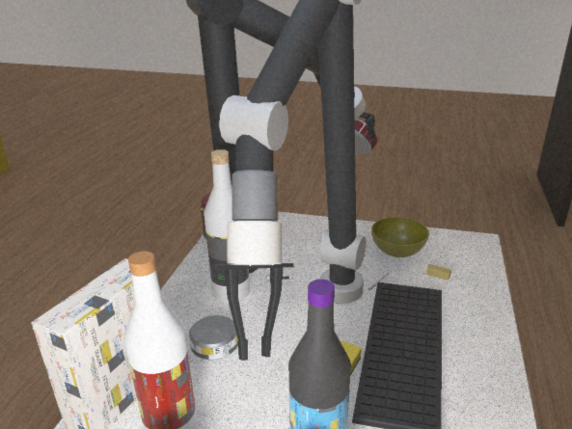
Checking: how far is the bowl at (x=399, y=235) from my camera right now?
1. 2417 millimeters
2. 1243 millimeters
2. 1243 millimeters
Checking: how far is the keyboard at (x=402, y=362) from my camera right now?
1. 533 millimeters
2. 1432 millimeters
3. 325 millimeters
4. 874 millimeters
4. 874 millimeters
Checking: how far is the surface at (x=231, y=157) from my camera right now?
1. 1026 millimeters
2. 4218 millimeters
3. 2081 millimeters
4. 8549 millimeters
1. 1026 millimeters
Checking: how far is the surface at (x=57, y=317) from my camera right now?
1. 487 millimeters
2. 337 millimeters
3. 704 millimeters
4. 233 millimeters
3. 704 millimeters
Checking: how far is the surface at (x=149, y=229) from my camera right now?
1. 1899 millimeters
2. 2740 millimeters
2. 2740 millimeters
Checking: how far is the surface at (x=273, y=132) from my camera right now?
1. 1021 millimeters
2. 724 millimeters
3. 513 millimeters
2. 724 millimeters
